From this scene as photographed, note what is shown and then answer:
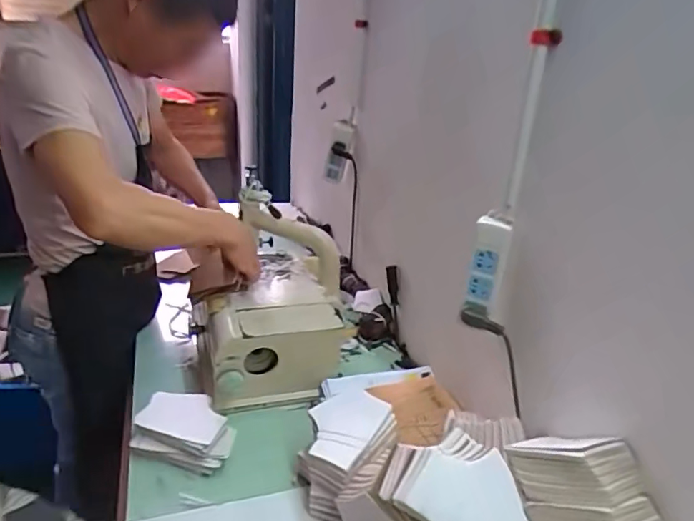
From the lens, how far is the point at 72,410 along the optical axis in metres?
1.014

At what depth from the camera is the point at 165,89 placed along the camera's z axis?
2.569 metres

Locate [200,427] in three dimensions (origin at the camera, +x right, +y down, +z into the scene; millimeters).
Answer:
(-220, 252, 766)

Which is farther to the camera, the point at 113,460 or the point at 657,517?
the point at 113,460

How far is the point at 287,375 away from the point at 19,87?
0.592m

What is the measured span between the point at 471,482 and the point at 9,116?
31.06 inches

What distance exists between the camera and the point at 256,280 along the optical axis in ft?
3.137

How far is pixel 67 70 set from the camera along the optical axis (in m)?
0.759

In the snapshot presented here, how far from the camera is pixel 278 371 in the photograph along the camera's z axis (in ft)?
2.919

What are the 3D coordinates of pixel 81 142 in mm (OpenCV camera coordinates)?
(-352, -156, 675)

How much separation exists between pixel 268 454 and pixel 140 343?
0.388m

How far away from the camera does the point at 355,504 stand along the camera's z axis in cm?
60.6

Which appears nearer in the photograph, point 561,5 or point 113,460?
point 561,5

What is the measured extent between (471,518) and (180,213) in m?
0.559

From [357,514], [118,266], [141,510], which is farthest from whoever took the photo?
[118,266]

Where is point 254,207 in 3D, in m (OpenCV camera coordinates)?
(-0.177, -0.102, 0.970)

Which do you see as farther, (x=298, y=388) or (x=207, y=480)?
(x=298, y=388)

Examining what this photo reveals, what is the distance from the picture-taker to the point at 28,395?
144.6 cm

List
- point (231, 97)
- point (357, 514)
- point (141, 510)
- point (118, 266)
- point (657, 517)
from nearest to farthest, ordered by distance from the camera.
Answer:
1. point (657, 517)
2. point (357, 514)
3. point (141, 510)
4. point (118, 266)
5. point (231, 97)

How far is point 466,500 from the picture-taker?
544 millimetres

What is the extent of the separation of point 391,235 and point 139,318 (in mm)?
779

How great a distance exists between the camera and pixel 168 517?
0.674 meters

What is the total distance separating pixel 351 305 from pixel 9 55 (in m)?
0.793
